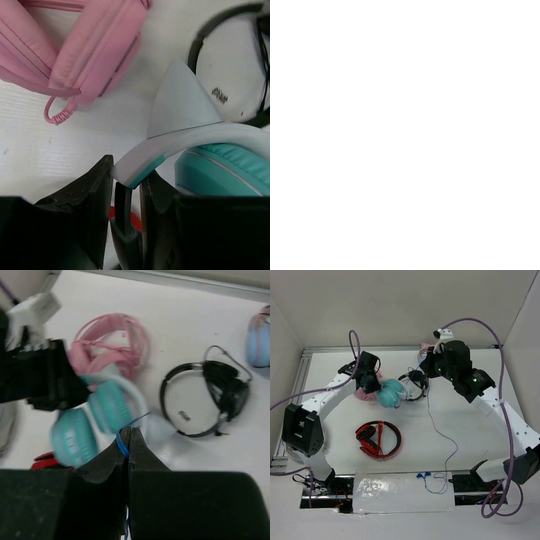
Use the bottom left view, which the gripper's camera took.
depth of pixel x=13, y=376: 25.4 centimetres.
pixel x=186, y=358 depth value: 50.3 centimetres.
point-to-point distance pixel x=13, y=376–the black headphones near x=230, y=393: 33.9 centimetres.
